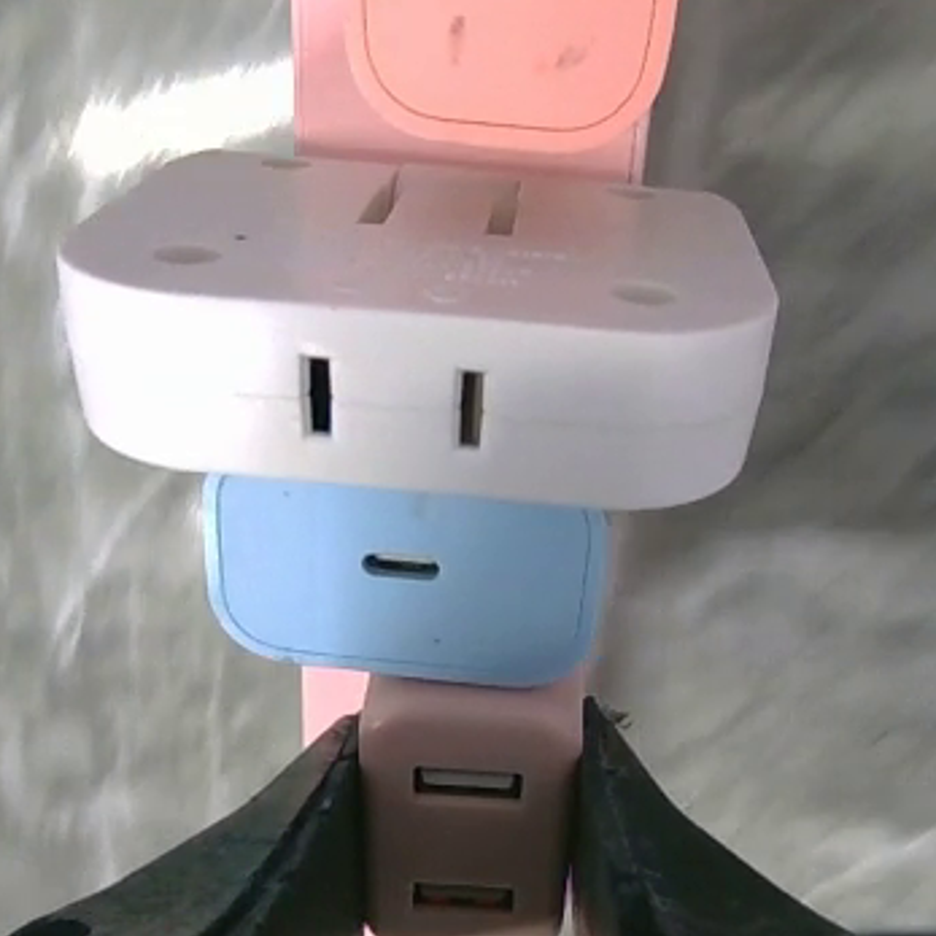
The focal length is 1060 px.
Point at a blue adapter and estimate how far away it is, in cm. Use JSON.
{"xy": [408, 573], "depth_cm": 11.3}
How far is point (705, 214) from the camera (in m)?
0.112
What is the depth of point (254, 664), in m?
0.221
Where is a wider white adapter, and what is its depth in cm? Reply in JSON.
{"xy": [416, 330], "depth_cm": 8.7}
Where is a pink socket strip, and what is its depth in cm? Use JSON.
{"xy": [325, 114], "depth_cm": 12.0}
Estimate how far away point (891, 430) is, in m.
0.165
